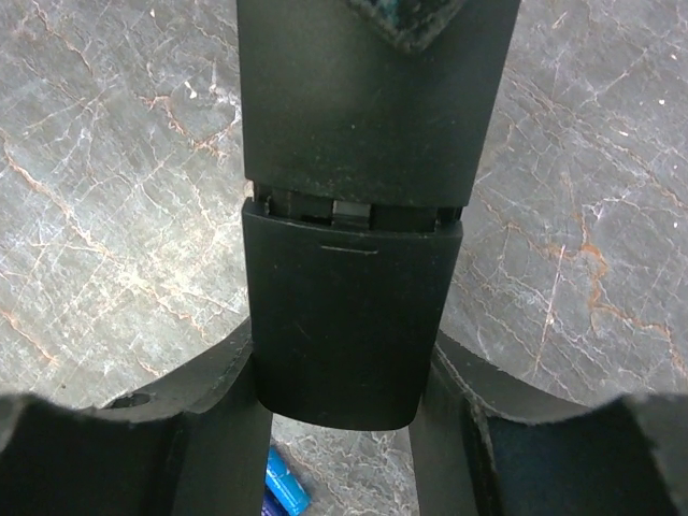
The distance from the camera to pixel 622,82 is 23.1cm.
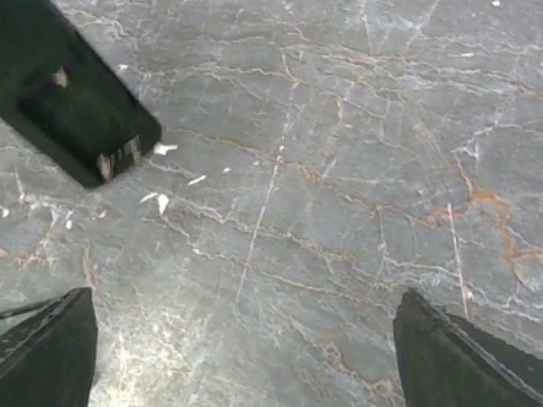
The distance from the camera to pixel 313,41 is 27.8cm.
